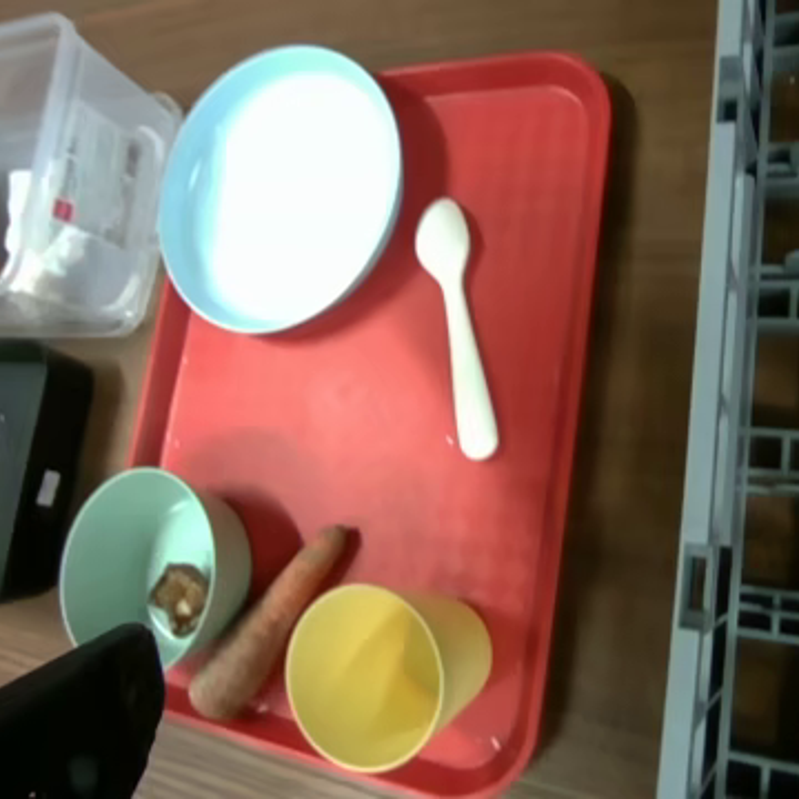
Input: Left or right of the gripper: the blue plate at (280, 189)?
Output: Left.
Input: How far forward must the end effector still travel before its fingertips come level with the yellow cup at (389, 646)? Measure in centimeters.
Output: Approx. 20.8 cm.
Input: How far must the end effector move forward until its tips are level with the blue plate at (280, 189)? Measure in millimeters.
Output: Approx. 413 mm.
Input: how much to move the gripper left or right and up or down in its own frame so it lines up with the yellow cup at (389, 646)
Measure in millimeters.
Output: 59 mm left, then 196 mm down.
